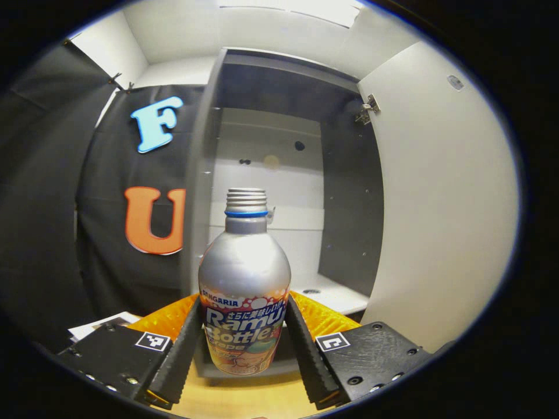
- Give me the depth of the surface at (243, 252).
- The z-distance from the camera to the surface at (243, 252) is 9.7 cm.
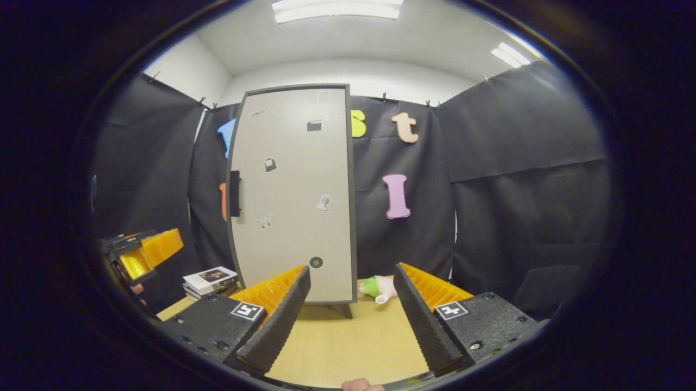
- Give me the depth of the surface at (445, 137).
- The z-distance from the camera to the surface at (445, 137) is 106.9 cm.
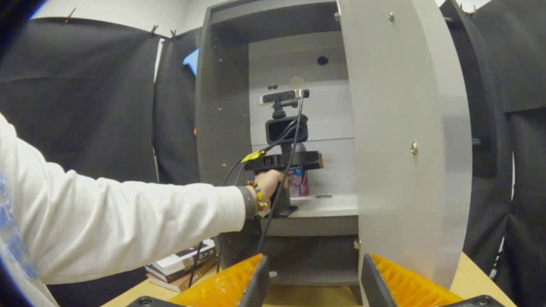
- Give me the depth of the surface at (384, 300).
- The z-distance from the camera to the surface at (384, 300) is 7.7 cm.
